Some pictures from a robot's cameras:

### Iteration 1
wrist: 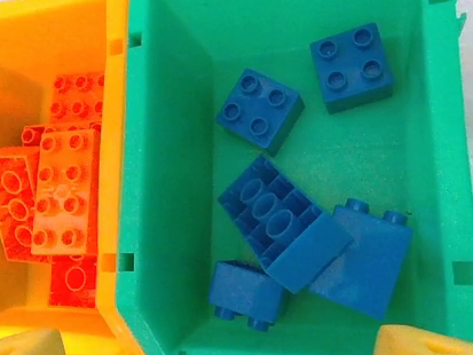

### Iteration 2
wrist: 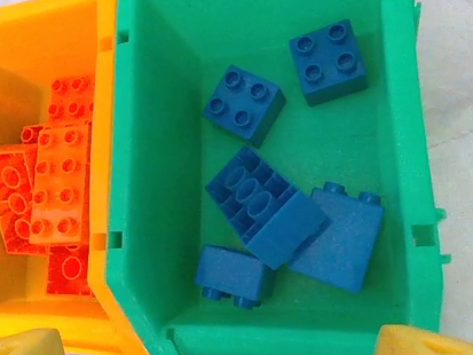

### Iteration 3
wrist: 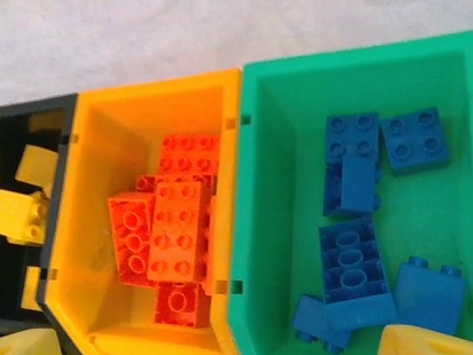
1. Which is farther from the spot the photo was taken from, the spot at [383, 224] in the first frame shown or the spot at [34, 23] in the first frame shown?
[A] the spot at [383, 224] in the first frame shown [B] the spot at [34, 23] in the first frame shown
B
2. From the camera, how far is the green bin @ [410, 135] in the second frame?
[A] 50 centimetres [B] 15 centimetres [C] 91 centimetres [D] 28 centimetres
B

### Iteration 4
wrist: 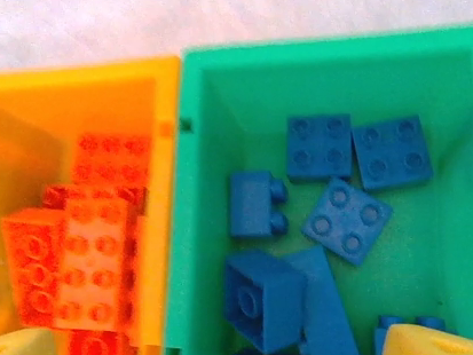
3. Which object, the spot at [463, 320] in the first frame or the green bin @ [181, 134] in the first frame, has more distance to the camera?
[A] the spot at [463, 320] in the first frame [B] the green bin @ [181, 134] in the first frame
B
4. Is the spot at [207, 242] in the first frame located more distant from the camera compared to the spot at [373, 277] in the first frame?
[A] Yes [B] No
A
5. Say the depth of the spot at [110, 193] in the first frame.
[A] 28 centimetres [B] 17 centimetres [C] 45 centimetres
B
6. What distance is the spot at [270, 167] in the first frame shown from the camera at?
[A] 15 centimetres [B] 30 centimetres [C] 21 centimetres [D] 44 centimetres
C
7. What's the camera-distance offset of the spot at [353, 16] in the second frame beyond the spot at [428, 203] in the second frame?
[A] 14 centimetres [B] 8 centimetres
B
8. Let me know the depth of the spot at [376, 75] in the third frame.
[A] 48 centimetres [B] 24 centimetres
B
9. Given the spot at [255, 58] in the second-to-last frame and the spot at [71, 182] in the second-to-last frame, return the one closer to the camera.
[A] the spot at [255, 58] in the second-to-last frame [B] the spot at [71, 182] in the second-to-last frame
B
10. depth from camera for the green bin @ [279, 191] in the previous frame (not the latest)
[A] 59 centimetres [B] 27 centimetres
B
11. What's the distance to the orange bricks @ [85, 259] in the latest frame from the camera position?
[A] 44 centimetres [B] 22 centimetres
B
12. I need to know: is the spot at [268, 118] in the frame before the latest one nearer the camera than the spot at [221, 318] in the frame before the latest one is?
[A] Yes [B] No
B
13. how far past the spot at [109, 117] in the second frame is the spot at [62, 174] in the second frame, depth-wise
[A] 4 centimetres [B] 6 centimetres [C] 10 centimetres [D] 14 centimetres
A
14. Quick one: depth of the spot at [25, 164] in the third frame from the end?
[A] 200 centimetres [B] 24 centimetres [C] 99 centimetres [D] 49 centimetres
B
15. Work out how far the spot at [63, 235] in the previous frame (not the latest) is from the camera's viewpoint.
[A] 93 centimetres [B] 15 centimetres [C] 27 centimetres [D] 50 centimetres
C
